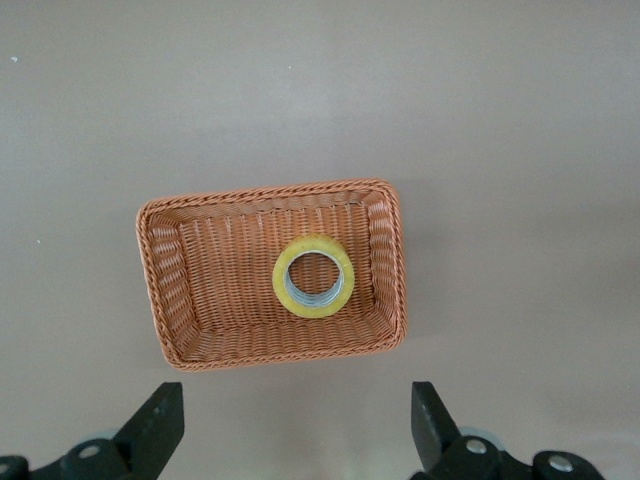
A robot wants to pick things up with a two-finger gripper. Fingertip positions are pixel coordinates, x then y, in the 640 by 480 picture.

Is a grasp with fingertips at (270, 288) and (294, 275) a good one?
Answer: Yes

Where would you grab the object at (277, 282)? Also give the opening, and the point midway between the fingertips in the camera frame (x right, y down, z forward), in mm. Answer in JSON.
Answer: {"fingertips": [[267, 276], [296, 274]], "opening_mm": 41, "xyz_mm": [-58, 44, 551]}

